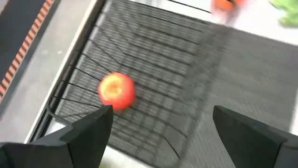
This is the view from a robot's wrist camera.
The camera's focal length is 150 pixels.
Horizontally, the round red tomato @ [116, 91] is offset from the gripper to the left.
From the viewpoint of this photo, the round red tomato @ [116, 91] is 0.28 m away.
